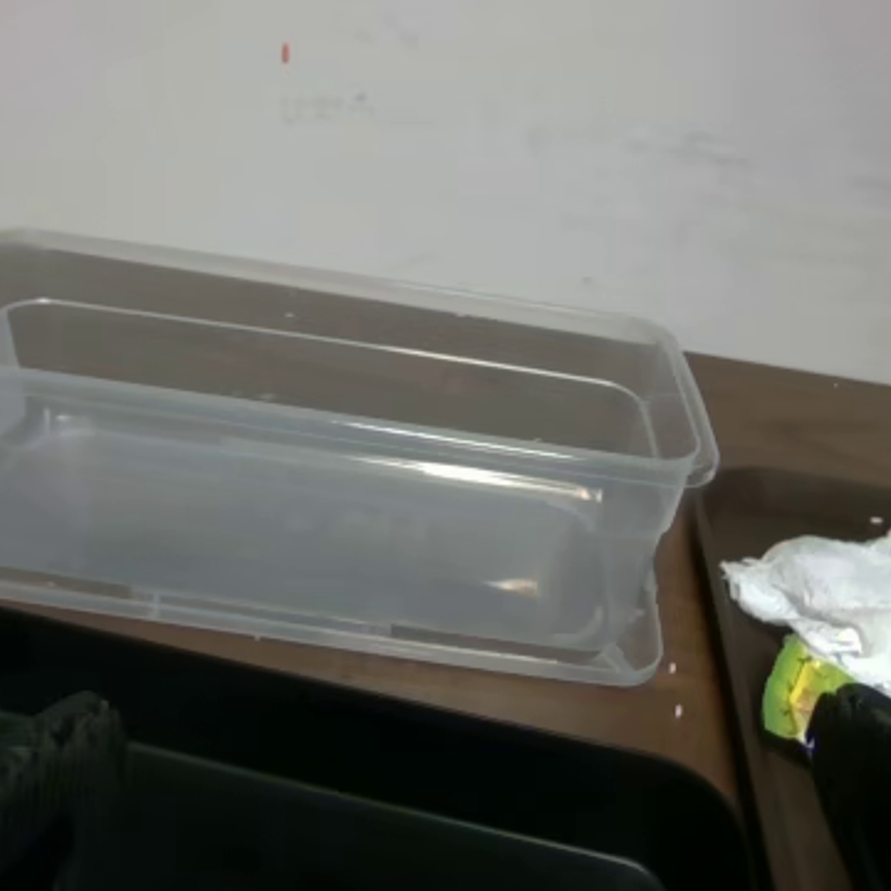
Say the move that gets the fingers lined up with the black tray near 313,783. Give it in meters. -> 0.051 meters to the left, then 0.149 meters down.
In gripper-forward terms, how far away is the black tray near 313,783 from the tips? Give it in meters. -> ~0.122 meters.
